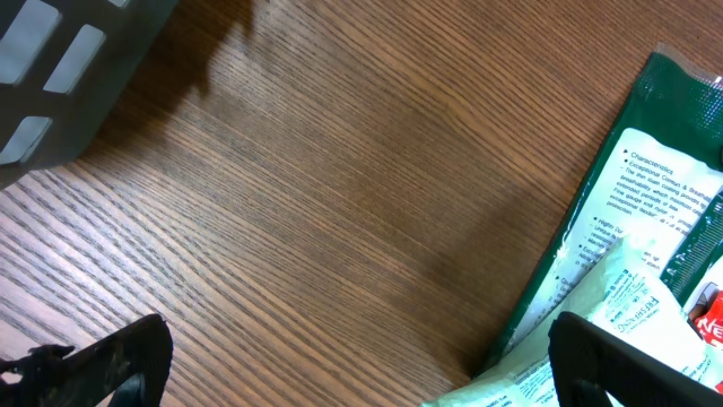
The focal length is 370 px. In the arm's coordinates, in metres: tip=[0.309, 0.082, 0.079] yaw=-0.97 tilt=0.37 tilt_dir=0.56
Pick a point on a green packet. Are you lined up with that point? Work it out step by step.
Green packet: at (651, 184)
Going straight down, the gripper lands at: (358, 255)
Offset right in the picture ≈ 0.140 m
Offset up in the picture ≈ 0.038 m
Picture right, in the arm's axes = (cos(yaw), sin(yaw)) = (cos(-0.97), sin(-0.97)) = (0.565, -0.825)
Picture up, in the arm's axes = (-sin(yaw), cos(yaw)) = (0.825, 0.565)
Move = offset right × picture right + offset up × picture up = 0.140 × (0.565, -0.825) + 0.038 × (0.825, 0.565) = (0.110, -0.094) m
New position = tip + move = (0.309, 0.082) + (0.110, -0.094) = (0.419, -0.012) m
Length of the move = √(0.110² + (-0.094)²) = 0.145 m
Lined up (within 0.02 m)? 0.145 ≥ 0.02, so no
